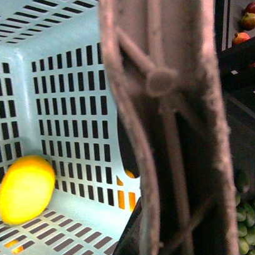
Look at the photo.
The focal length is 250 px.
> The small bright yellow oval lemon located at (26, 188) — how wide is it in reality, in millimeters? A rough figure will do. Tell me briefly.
61 millimeters
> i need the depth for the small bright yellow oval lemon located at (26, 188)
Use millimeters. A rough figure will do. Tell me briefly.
I'd say 288 millimeters.
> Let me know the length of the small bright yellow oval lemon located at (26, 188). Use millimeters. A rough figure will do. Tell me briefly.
Looks like 85 millimeters.
